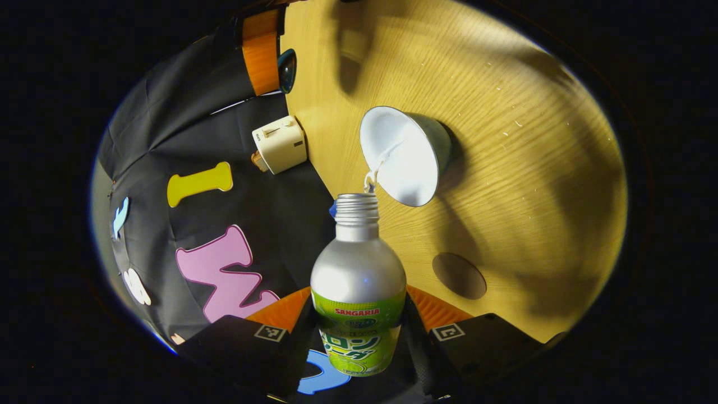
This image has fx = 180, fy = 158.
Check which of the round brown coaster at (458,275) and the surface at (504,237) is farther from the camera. round brown coaster at (458,275)
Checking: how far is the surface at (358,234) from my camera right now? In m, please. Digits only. 0.101
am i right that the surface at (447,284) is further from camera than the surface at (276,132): no
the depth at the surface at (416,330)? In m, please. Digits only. 0.072
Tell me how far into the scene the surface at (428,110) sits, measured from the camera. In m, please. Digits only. 0.139
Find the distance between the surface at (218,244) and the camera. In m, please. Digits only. 0.441
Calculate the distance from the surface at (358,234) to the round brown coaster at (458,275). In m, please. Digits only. 0.221
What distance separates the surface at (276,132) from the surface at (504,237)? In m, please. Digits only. 0.676
